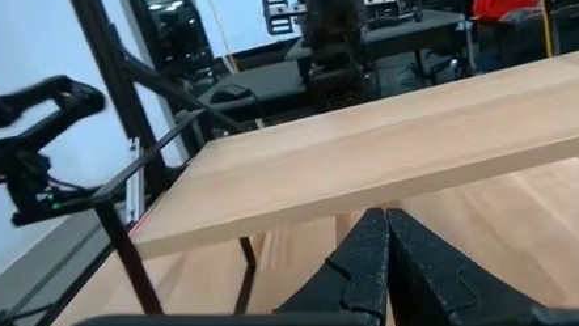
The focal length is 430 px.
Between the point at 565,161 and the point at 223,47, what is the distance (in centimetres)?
280.2

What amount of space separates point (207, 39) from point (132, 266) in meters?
3.03

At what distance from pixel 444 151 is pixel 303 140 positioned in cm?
12.9

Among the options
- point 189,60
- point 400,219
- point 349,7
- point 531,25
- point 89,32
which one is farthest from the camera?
point 189,60

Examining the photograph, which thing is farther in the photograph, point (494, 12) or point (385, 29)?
point (494, 12)

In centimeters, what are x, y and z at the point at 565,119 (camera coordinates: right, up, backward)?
(17.0, 2.7, -24.1)

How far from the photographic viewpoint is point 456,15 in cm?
100.9

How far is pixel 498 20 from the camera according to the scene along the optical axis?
7.163ft

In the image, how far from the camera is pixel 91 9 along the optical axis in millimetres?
688

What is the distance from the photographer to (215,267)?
1.609ft

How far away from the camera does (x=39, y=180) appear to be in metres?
0.79

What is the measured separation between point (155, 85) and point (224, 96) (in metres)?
0.39

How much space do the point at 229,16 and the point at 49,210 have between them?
242.9cm

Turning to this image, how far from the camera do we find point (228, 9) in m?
2.94

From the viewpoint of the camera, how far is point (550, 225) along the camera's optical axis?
37.6 cm

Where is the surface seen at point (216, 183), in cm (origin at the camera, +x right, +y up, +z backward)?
(-5.0, -1.5, -31.1)

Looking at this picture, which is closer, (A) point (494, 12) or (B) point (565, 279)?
(B) point (565, 279)

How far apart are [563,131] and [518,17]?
222.7 cm

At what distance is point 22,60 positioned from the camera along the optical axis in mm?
2264

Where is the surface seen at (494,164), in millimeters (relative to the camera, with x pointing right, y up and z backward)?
(116, -1, -226)

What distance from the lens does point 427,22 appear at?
3.292 feet

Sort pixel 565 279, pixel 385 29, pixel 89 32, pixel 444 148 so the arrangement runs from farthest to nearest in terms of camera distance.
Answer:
pixel 385 29 → pixel 89 32 → pixel 565 279 → pixel 444 148

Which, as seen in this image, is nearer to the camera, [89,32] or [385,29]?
[89,32]
